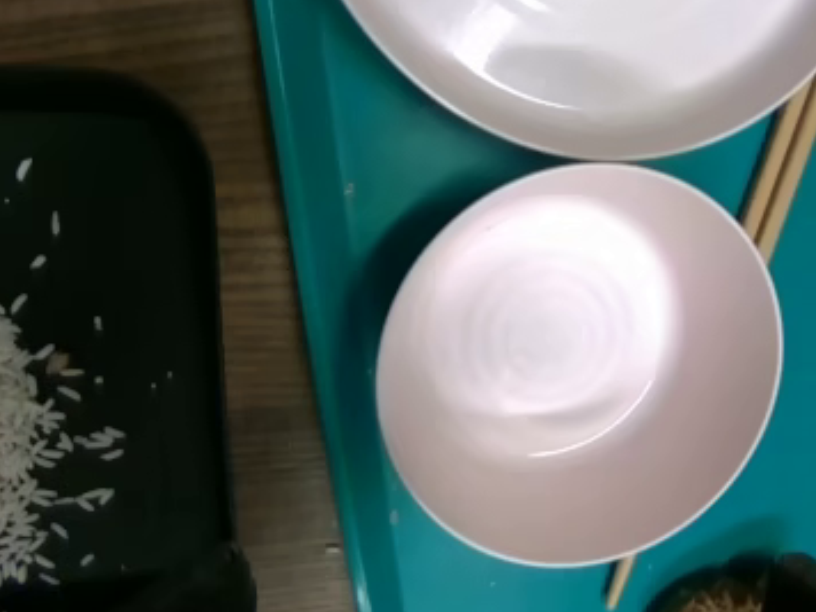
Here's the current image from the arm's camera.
Which way should you move, and how far in each direction, so you point directly at the wide white plate located at (608, 28)? A rough figure will do. Use a full sentence.
Answer:
Relative to where the gripper currently aims, the wide white plate located at (608, 28) lies 30 millimetres right and 52 millimetres up.
The bowl located at (583, 351) right of the gripper? (yes/no)
Answer:
Yes
How far does the hand have to reach forward to get level with the wide white plate located at (608, 28)? A rough figure will do. Use a full sentence.
Answer:
In the gripper's forward direction, the gap from the tips to the wide white plate located at (608, 28) measures 175 millimetres.
the depth at the bowl located at (583, 351)? A rough figure will do. Use a full sentence.
Answer:
The z-distance from the camera to the bowl located at (583, 351) is 250 millimetres.
